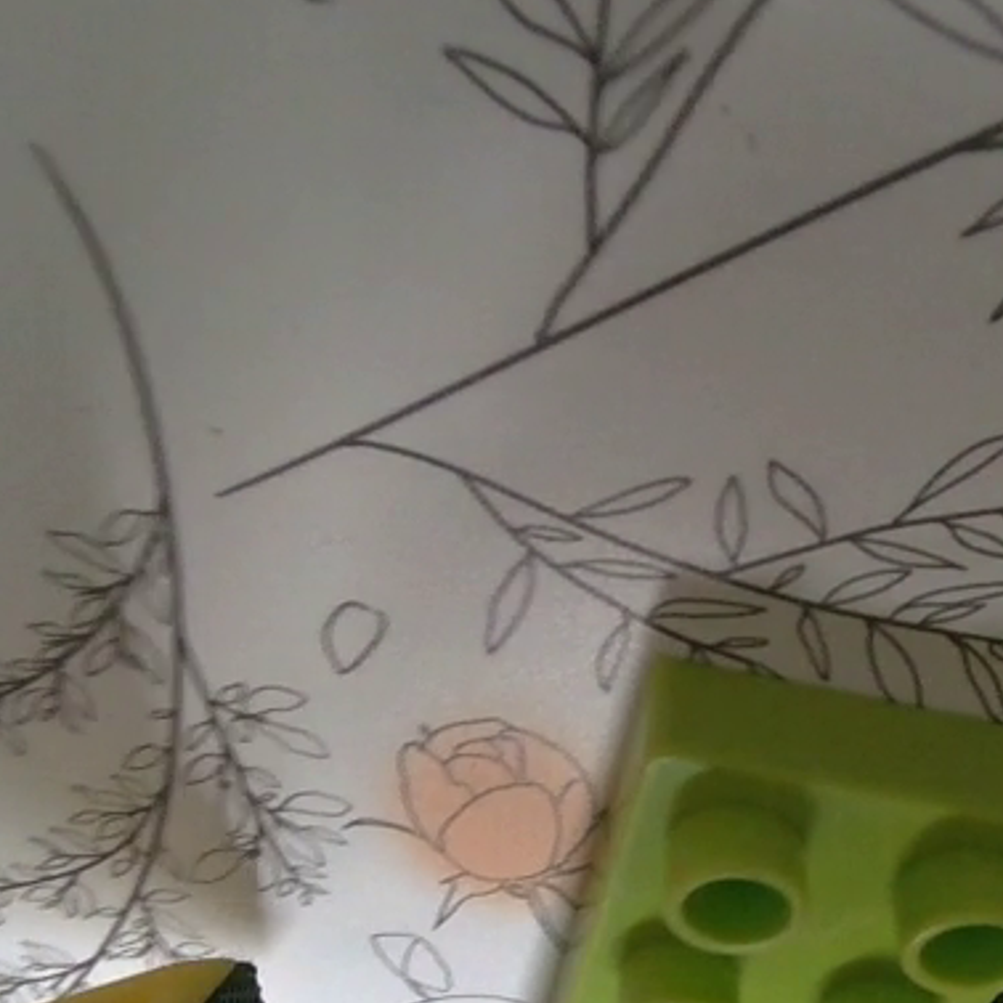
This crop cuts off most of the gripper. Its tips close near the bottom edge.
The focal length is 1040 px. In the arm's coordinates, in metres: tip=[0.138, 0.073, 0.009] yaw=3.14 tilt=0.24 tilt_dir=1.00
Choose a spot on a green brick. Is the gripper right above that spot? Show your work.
Green brick: pixel (826, 953)
Going straight down, the gripper lands at: (607, 998)
Error right in the image ≈ 0.017 m
Error up in the image ≈ 0.019 m
Image right, in the arm's axes = (cos(yaw), sin(yaw)) = (cos(3.14), sin(3.14)) = (-1.000, 0.002)
Image up, in the arm's axes = (-sin(yaw), cos(yaw)) = (-0.002, -1.000)
Move = error right * image right + error up * image up = 0.017 * (-1.000, 0.002) + 0.019 * (-0.002, -1.000) = (-0.017, -0.019) m
New position = tip + move = (0.138, 0.073) + (-0.017, -0.019) = (0.121, 0.054) m
Distance to move = sqrt((-0.017)^2 + (-0.019)^2) = 0.025 m
Lined up (within 0.02 m)? 0.025 >= 0.02, so no
